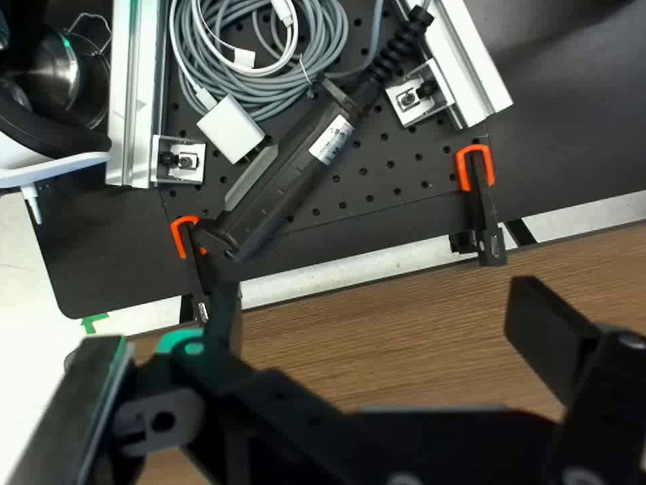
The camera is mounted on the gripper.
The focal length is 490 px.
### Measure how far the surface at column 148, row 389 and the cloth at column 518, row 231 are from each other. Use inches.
The camera can't see the cloth from here.

